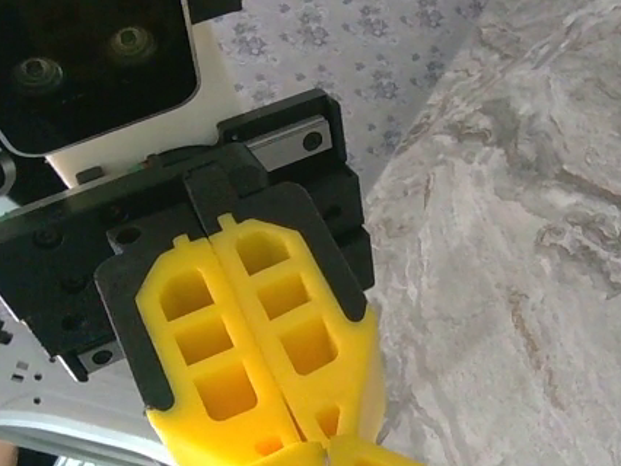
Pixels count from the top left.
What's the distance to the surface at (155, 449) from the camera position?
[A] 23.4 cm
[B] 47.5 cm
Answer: B
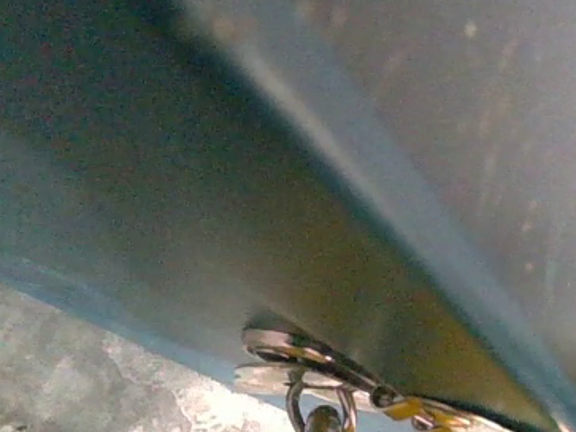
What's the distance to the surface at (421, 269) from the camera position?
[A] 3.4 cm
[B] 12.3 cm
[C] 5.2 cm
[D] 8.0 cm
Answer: C
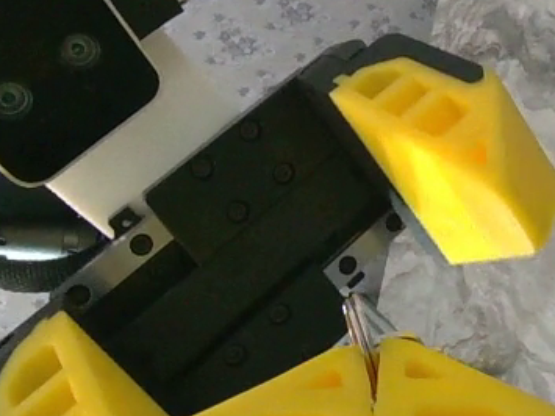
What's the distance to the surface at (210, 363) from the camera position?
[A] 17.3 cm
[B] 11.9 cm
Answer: A
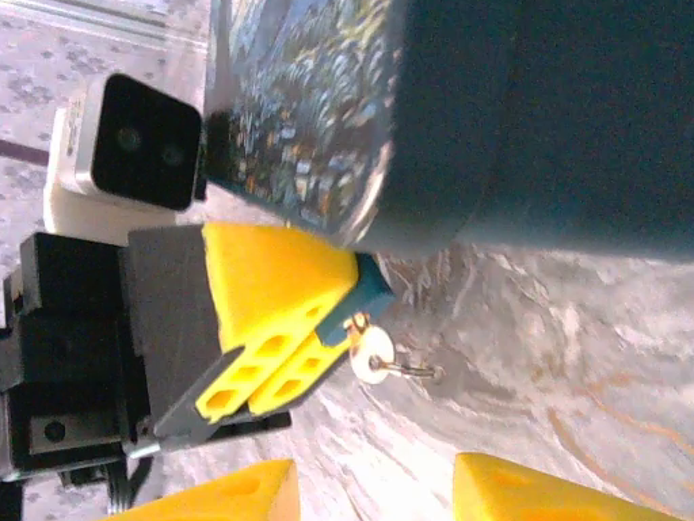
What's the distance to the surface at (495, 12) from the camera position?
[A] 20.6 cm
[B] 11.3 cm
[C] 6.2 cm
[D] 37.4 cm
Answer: C
